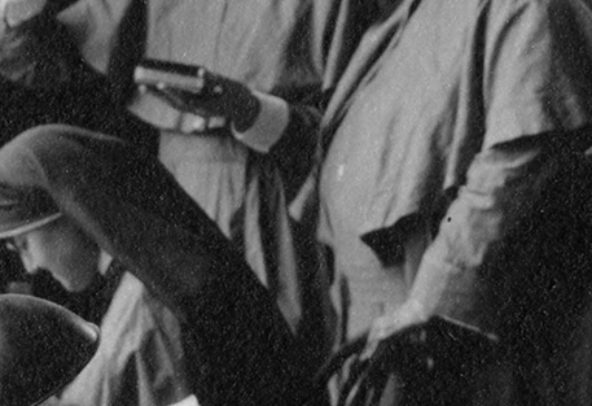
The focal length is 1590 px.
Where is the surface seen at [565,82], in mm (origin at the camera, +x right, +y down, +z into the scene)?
(330, -147, 1931)

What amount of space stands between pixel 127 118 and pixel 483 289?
520 millimetres

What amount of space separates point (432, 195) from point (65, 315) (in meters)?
0.52

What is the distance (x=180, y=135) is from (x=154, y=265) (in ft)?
0.58

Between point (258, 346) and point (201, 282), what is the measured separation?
0.36 ft

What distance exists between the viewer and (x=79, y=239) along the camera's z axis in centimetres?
210

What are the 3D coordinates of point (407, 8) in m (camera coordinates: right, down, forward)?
(0.14, -0.25, 2.02)

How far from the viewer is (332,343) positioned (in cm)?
204

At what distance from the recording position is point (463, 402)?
200 centimetres

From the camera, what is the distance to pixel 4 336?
1.63 meters

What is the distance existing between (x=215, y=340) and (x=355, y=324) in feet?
0.60

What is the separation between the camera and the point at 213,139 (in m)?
2.08

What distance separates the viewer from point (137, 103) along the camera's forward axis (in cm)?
209

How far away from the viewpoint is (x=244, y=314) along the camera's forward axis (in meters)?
2.04

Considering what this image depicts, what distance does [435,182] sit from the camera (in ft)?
6.46

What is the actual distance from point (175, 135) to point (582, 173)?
1.76 feet

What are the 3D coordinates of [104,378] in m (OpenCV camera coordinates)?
(-0.26, 0.23, 2.13)

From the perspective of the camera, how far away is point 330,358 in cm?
204
